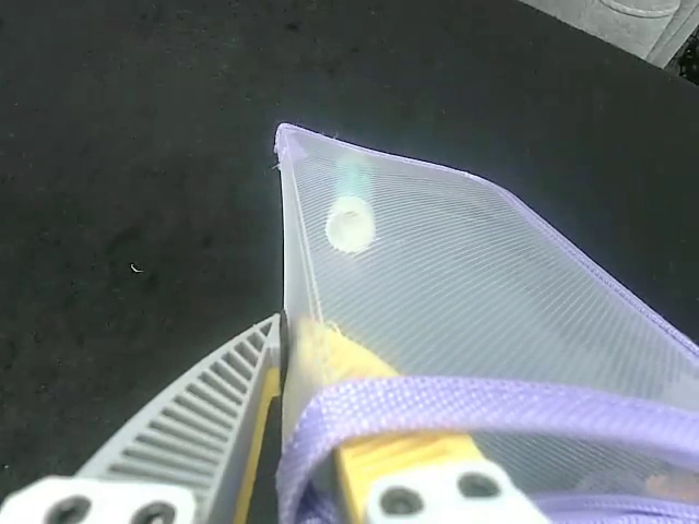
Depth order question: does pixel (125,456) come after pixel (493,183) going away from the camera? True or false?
false
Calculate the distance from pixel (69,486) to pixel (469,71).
approx 11.9 in
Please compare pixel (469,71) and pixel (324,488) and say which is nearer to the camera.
That's pixel (324,488).
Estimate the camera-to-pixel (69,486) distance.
Approximately 2.8 in.
